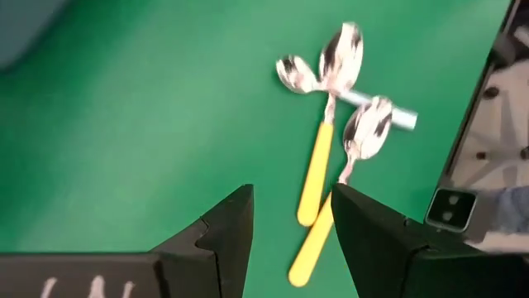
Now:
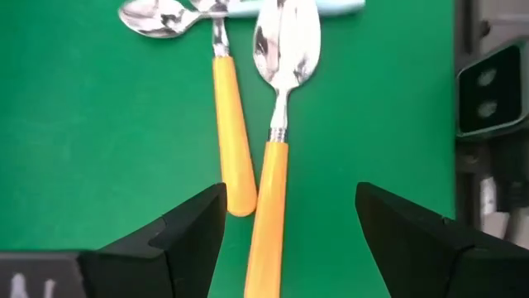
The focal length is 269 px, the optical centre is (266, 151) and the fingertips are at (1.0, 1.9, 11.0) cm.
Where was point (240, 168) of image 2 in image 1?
[313, 196]
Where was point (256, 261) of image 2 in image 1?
[304, 254]
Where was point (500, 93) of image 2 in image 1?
[457, 211]
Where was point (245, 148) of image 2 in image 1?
[320, 186]
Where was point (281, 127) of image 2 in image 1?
[344, 180]
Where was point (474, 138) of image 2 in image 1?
[433, 227]
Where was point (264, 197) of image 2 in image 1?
[321, 217]
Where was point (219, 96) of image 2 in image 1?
[316, 149]
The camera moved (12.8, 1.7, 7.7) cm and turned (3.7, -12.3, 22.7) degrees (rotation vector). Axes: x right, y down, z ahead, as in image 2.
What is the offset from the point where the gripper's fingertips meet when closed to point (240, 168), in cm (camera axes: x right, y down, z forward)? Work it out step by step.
Match in image 1: (313, 196)
Lens distortion: small
Without the rotation = (313, 196) rotated by (-3.7, 12.3, -22.7) degrees = (394, 182)
Disparity in x = 394 - 240 = 154 px
Pixels from centre = 394 - 266 = 128 px
Depth = (focal length * move right - pixels from centre * move ahead) / disparity = (269 * 12.8 - 128 * 7.7) / 154 = (3443.2 - 985.6) / 154 = 2457.6 / 154 = 16.0 cm
Right of the camera = (x - centre x) * depth / focal length = (240 - 266) * 16.0 / 269 = -1.5 cm
Down from the camera = (y - centre y) * depth / focal length = (168 - 151) * 16.0 / 269 = 1.0 cm
From the fingertips = (right, down, depth) - fingertips = (-1.5, 1.0, 16.0) - (1.0, 1.9, 11.0) = (-2.5, -0.9, 5.0) cm
If I closed now, would that point be between the fingertips? no
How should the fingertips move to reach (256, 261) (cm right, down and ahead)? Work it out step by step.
Match in image 1: (304, 254)
Lens distortion: small
Without the rotation = (304, 254) rotated by (-3.7, 12.3, -22.7) degrees = (411, 245)
Disparity in x = 411 - 256 = 155 px
Pixels from centre = 411 - 266 = 145 px
Depth = (focal length * move right - pixels from centre * move ahead) / disparity = (269 * 12.8 - 145 * 7.7) / 155 = (3443.2 - 1116.5) / 155 = 2326.7 / 155 = 15.0 cm
Right of the camera = (x - centre x) * depth / focal length = (256 - 266) * 15.0 / 269 = -0.6 cm
Down from the camera = (y - centre y) * depth / focal length = (261 - 151) * 15.0 / 269 = 6.1 cm
From the fingertips = (right, down, depth) - fingertips = (-0.6, 6.1, 15.0) - (1.0, 1.9, 11.0) = (-1.6, 4.2, 4.0) cm
If I closed now, would that point be between the fingertips? no
